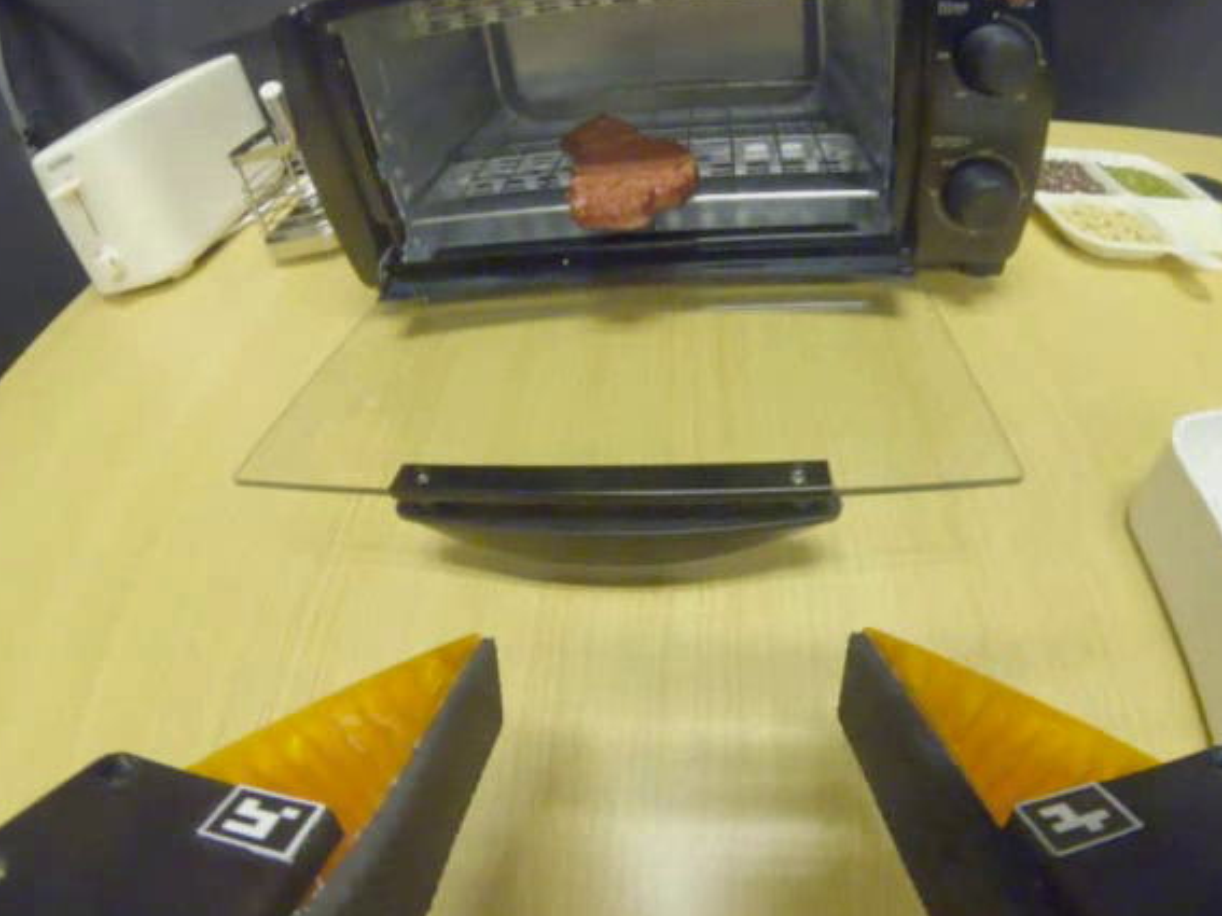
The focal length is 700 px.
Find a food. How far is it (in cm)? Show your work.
Pixel: (630, 171)
Endpoints: (572, 176), (694, 165)
Size in the image = √((694 - 572)² + (176 - 165)²) = 122 px
Real size ≈ 6.0 cm
Distance from the camera = focal length × real size / size in the image = 700 × 6.0 / 122 = 34.4 cm
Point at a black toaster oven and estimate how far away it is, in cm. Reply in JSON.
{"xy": [841, 182], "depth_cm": 34.5}
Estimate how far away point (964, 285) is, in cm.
35.0
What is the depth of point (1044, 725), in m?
0.094
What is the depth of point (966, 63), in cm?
25.1
